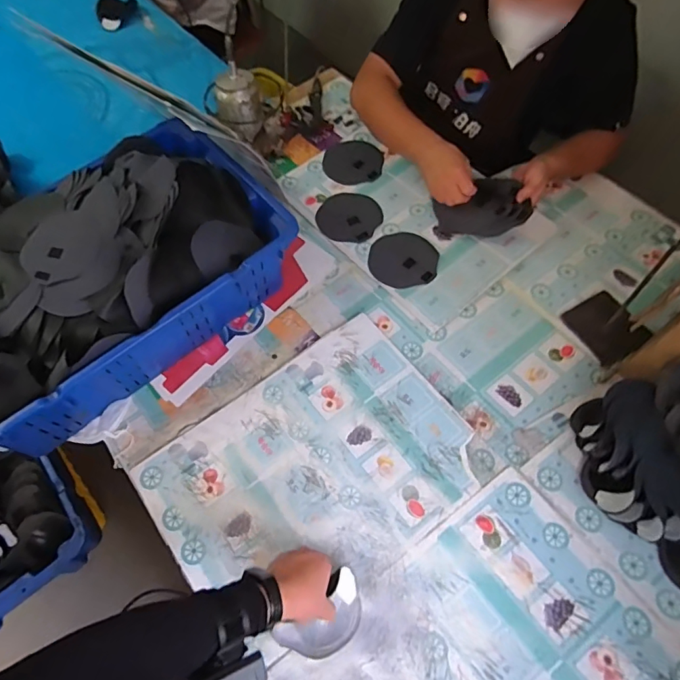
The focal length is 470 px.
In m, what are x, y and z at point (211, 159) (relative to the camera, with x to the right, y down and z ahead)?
(-0.272, -0.374, 0.977)

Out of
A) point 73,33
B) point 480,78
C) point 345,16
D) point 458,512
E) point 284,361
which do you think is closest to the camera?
point 458,512

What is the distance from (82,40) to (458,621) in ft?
6.151

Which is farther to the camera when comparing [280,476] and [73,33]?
[73,33]

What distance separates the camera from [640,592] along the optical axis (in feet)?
2.485

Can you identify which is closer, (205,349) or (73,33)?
(205,349)

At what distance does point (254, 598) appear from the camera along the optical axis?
497mm

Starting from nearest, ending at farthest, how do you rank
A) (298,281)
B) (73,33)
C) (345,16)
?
(298,281) → (73,33) → (345,16)

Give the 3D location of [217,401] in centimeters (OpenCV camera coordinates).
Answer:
(-23.7, 12.1, 87.6)

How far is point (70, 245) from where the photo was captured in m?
0.818

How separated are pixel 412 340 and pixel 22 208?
804 mm

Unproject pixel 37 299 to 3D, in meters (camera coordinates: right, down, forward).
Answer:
(-0.525, -0.068, 0.770)

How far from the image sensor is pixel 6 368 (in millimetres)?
699

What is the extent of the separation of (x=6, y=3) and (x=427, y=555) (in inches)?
81.87

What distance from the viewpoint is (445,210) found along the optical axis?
1.074m

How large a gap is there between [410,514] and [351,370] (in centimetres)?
27.6

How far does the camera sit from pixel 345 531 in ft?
2.512

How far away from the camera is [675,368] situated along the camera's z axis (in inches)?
30.66

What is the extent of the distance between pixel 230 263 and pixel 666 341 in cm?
73.5

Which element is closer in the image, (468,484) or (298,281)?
(468,484)

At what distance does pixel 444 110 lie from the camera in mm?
1209

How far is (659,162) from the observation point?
5.963 feet

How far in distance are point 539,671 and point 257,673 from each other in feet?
1.499
